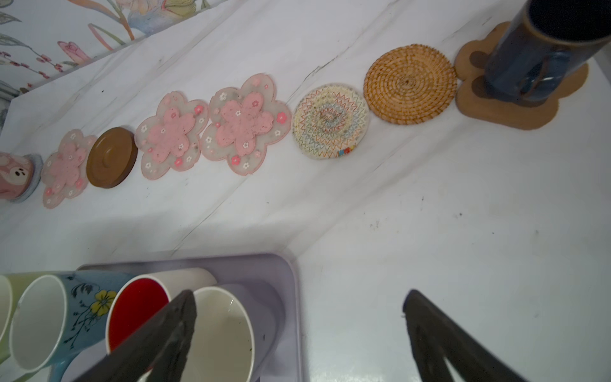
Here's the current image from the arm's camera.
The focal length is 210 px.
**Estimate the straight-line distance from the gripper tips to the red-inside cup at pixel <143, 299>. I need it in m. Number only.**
0.243

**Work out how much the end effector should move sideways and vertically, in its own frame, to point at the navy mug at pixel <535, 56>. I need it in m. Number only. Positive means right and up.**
0.199, 0.094

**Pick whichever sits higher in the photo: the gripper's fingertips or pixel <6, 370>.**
the gripper's fingertips

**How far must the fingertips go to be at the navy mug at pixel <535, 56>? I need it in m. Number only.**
0.259

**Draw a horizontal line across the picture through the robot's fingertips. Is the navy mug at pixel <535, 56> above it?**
yes

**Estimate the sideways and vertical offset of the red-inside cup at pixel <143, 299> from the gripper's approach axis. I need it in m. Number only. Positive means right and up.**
-0.174, -0.136

